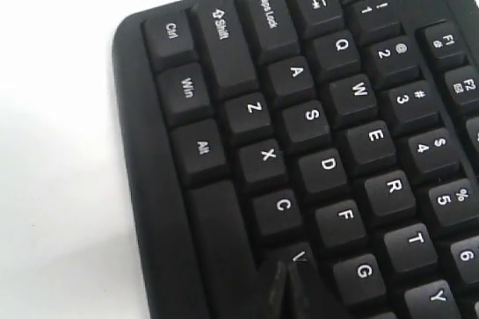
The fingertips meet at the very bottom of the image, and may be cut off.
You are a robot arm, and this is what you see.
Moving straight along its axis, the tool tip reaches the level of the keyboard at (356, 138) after 1.9 inches.
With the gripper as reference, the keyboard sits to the right.
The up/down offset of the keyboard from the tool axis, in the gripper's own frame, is 1.5 inches up.
